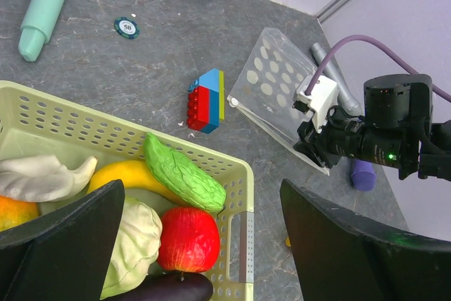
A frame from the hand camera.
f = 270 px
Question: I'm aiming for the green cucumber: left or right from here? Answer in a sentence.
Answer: To center on the green cucumber, the arm must translate left.

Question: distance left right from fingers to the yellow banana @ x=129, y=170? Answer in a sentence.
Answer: The left/right gap between the gripper fingers and the yellow banana @ x=129, y=170 measures 8.5 centimeters left.

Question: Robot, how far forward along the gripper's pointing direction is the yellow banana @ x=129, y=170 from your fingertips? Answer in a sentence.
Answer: The fingertips would draw level with the yellow banana @ x=129, y=170 after a forward move of 10.3 centimeters.

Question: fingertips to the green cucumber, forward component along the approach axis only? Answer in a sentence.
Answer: The approach-axis offset between the TCP and the green cucumber is 8.6 centimeters.

